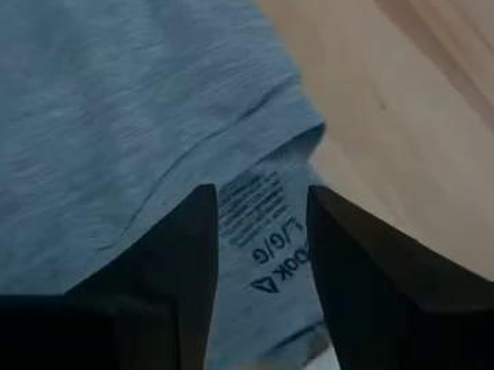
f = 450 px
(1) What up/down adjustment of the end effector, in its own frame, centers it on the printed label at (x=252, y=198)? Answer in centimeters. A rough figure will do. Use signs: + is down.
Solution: 4
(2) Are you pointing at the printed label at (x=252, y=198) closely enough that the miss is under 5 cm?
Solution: yes
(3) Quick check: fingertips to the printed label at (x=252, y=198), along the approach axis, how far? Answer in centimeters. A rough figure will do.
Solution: 6
